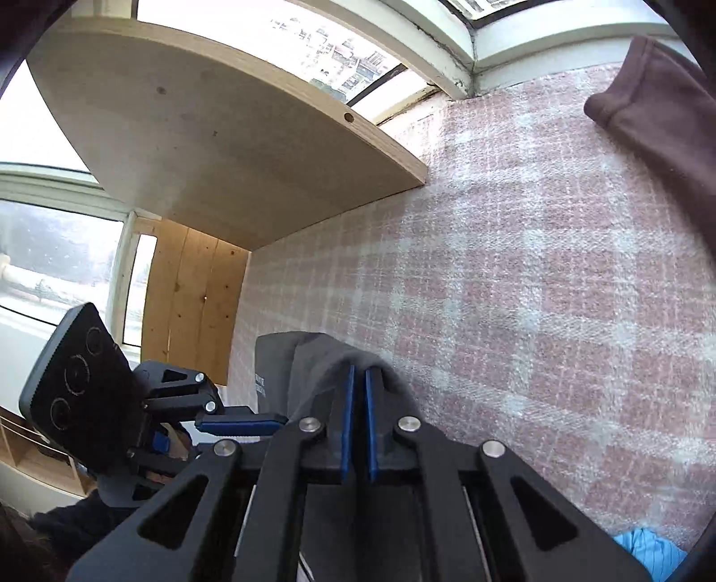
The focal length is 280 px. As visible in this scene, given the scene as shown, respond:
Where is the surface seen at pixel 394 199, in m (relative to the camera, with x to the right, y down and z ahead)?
(0.028, -0.078, 0.206)

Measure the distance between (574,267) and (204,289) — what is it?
734 millimetres

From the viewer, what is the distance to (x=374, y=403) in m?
0.094

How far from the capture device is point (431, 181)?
6.90 inches

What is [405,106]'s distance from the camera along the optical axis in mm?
202

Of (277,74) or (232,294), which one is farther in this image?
(232,294)

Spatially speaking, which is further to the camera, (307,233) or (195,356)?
(195,356)

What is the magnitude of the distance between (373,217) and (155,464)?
25.0cm

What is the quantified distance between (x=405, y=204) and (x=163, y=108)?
0.649ft

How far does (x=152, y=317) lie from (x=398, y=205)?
2.290 feet

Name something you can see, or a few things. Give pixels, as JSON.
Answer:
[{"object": "grey garment", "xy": [309, 361]}]

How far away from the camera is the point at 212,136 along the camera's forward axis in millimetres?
165

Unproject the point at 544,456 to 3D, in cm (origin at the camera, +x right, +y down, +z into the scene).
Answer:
(8.2, 6.9, 8.6)

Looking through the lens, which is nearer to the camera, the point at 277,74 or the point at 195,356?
the point at 277,74

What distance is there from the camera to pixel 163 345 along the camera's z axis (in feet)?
1.949

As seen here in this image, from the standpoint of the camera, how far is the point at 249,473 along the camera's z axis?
65 millimetres

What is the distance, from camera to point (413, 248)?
0.181 metres

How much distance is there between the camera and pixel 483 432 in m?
0.116
